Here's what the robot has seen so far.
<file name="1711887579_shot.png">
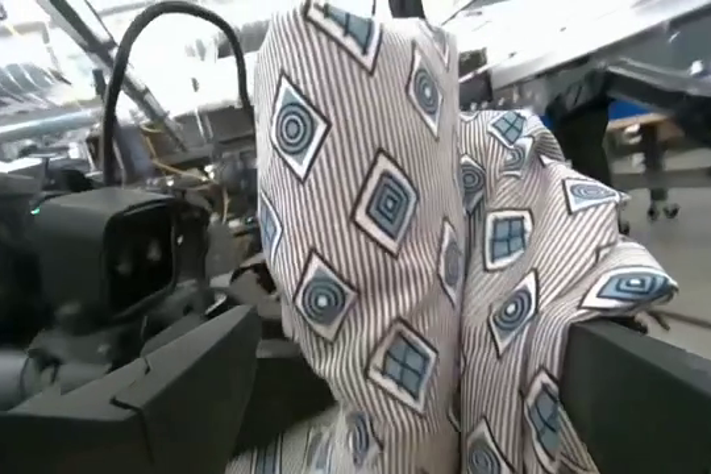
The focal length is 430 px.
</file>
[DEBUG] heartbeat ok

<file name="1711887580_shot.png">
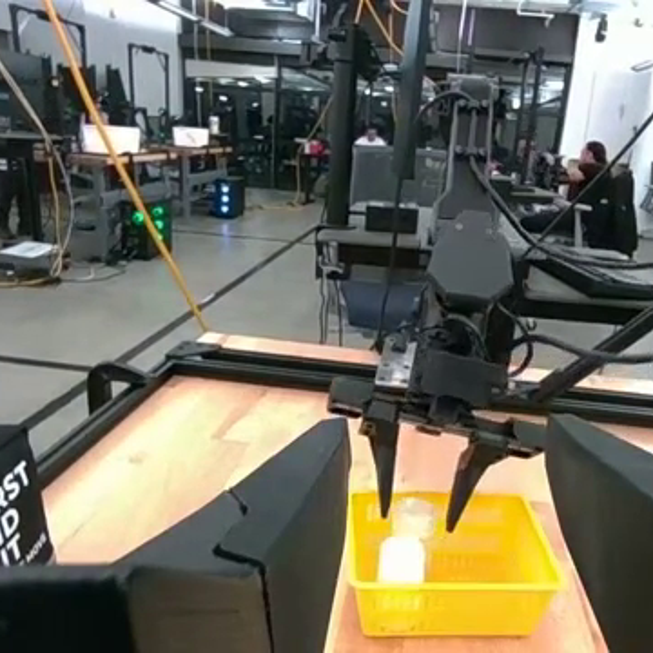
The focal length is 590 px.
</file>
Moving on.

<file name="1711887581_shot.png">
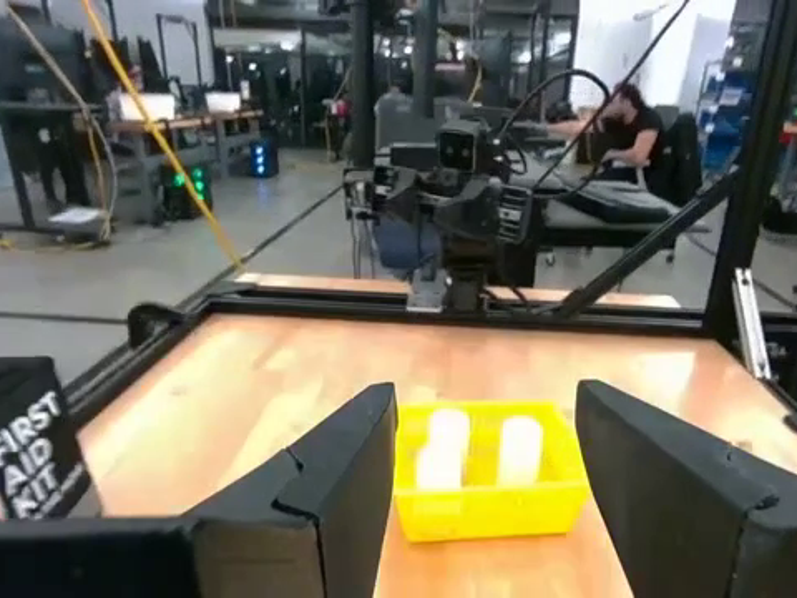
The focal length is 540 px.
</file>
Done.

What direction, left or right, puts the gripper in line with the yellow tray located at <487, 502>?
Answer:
right
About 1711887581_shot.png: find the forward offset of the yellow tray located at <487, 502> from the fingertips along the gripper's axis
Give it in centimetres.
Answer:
20.5
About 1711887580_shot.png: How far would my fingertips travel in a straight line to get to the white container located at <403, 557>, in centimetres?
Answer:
33.4
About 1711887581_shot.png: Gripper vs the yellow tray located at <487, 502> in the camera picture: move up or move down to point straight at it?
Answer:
down
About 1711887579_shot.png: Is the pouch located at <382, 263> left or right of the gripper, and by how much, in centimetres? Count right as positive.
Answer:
-0.5
